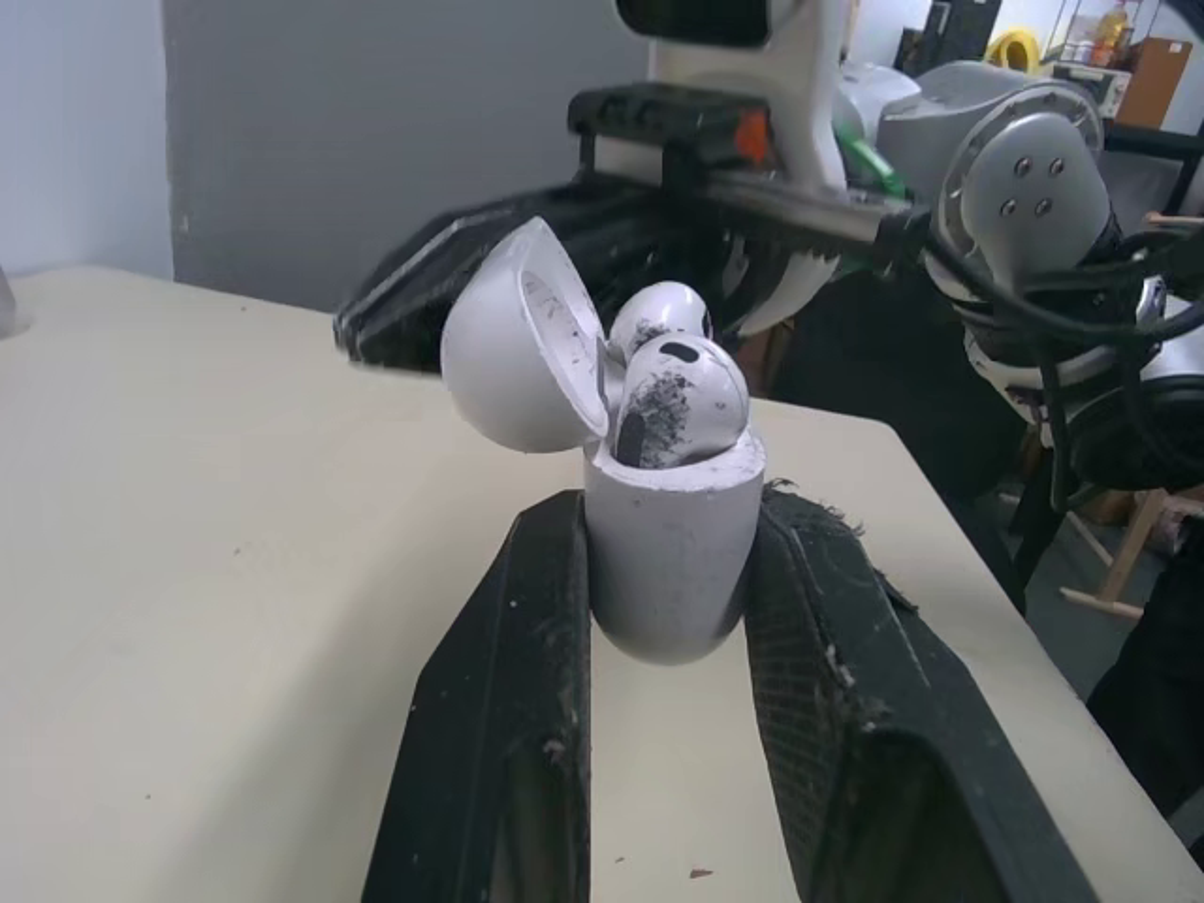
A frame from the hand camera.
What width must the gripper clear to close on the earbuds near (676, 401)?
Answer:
1.4 centimetres
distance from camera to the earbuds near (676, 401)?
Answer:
7.8 centimetres
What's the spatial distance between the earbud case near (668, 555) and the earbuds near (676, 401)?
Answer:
1.6 centimetres
